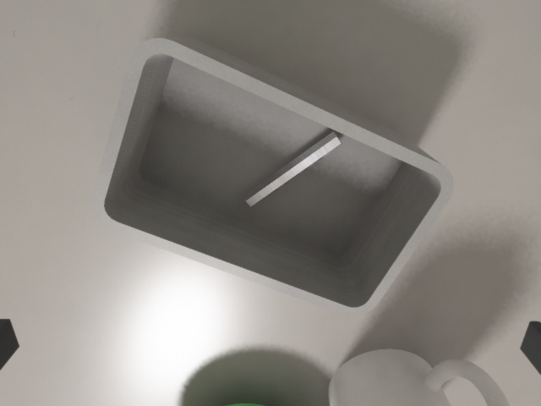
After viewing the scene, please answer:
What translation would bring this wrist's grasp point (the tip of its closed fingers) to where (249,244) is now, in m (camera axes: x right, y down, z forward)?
(-0.010, -0.007, 0.111)

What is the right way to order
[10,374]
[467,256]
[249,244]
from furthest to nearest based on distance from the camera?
[10,374]
[467,256]
[249,244]

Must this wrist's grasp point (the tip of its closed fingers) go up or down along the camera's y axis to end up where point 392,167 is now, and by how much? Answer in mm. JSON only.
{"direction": "up", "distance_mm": 47}

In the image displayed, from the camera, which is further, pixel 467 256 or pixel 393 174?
pixel 467 256

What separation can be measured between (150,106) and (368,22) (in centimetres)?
10.8

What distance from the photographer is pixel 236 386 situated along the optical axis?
27.2cm

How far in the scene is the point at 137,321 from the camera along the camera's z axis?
24.8 cm

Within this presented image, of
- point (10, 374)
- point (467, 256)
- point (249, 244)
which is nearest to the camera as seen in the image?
point (249, 244)

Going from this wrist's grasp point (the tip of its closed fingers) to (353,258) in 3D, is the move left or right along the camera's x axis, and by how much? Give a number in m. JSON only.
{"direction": "right", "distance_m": 0.047}

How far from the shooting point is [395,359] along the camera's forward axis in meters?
0.25

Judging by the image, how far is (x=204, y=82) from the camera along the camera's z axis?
0.606 feet

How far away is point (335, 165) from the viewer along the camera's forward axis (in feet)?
0.66

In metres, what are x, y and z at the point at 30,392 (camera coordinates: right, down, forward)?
(-0.173, 0.137, 0.274)

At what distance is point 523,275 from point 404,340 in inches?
3.32

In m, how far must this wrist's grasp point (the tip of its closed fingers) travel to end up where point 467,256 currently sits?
0.19

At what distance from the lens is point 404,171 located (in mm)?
195

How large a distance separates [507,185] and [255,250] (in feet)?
0.47

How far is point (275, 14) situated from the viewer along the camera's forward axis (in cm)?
17.6

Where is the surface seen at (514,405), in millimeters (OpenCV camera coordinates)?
(181, 150, 281)

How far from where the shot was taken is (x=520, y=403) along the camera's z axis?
0.28 m

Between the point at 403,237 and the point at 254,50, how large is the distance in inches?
4.42

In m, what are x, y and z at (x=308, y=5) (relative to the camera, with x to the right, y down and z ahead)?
(0.018, -0.091, 0.174)

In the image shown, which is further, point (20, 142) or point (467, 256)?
point (467, 256)

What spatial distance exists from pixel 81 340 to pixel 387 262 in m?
0.21

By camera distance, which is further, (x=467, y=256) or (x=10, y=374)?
(x=10, y=374)

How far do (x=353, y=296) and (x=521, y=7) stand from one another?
0.16m

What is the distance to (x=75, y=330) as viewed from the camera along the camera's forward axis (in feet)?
0.82
